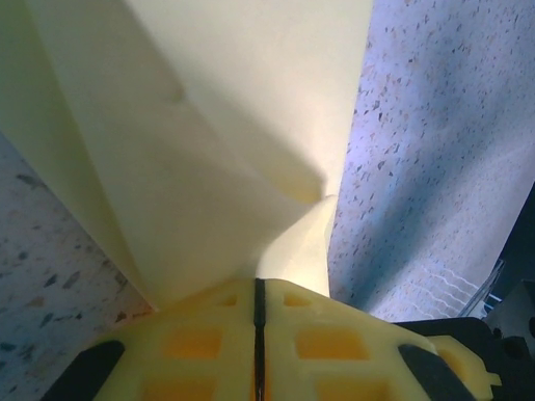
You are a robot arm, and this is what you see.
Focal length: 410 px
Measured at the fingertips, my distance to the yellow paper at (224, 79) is 5.3 cm.
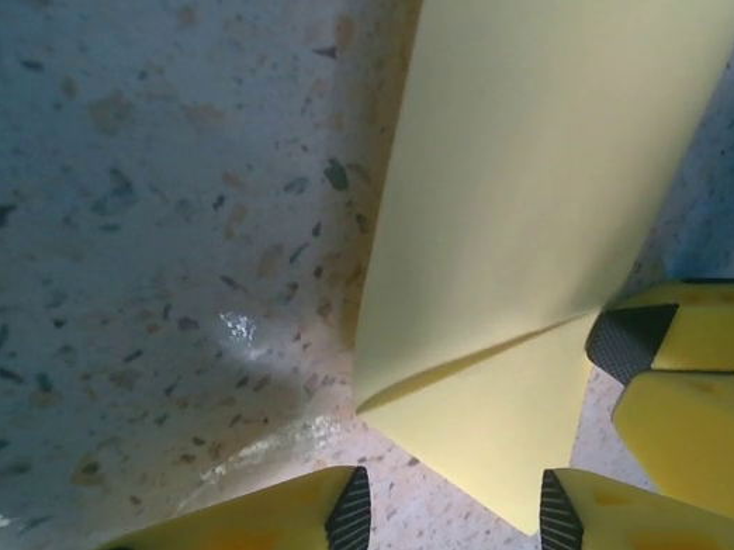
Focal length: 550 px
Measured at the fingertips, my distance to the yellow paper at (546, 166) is 6.2 cm.
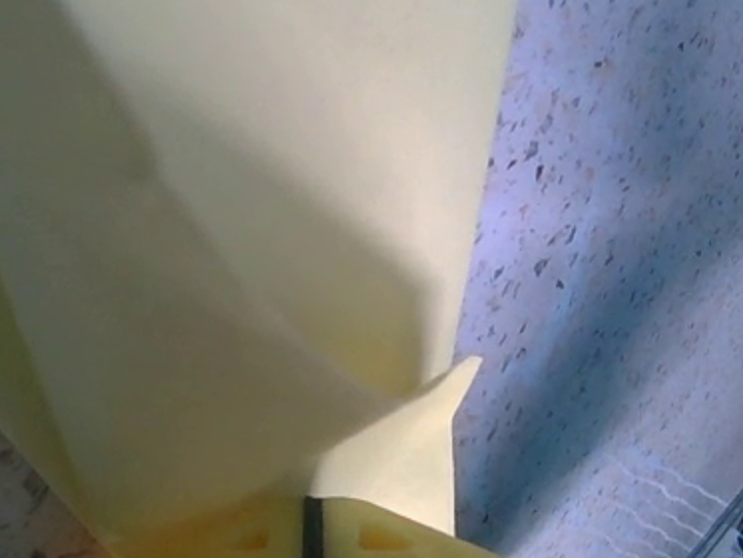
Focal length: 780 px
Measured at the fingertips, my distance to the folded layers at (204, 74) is 5.8 cm.
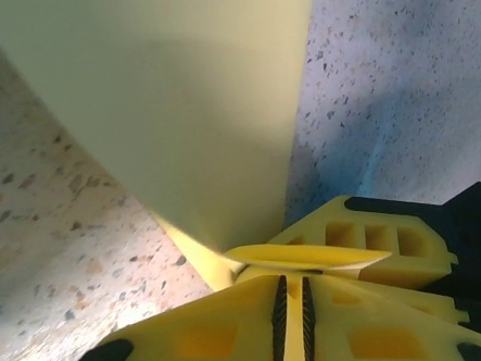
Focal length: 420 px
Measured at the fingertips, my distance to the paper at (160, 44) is 6.1 cm.
